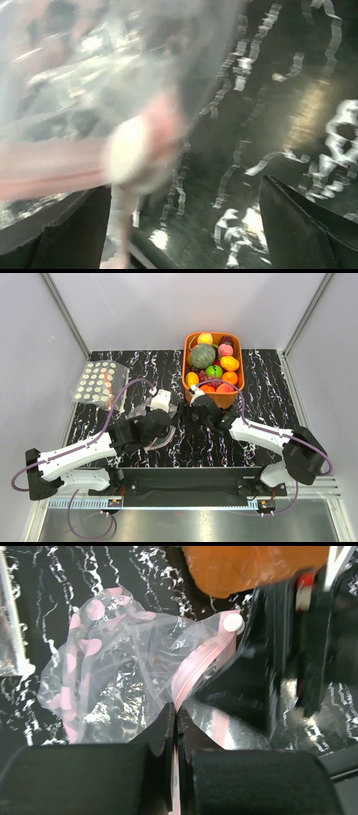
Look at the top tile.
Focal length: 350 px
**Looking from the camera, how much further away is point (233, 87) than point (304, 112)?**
It's 1.5 inches farther away.

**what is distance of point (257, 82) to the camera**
About 10.5 inches.

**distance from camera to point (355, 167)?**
Estimated at 8.8 inches.

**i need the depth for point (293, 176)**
Somewhere near 9.9 inches.

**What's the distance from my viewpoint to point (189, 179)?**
It's 12.3 inches away.

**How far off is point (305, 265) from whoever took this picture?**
Close to 3.6 inches.

